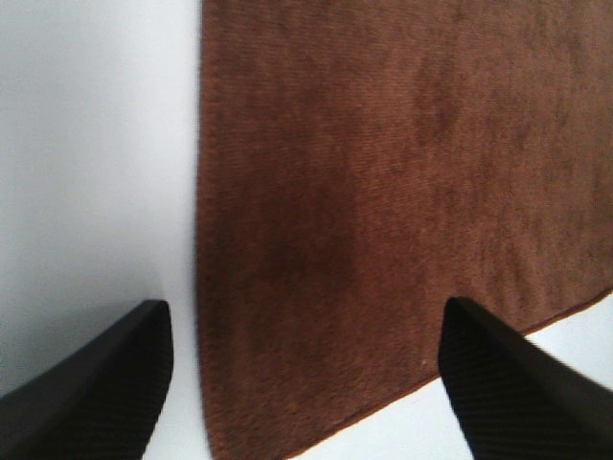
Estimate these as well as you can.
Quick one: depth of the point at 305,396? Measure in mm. approximately 152 mm
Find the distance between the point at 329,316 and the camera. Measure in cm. approximately 15.5 cm
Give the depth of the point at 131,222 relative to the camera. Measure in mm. approximately 113 mm
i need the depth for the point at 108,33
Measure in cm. approximately 10.6 cm
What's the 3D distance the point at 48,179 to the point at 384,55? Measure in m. approximately 0.111 m
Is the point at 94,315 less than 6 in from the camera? yes
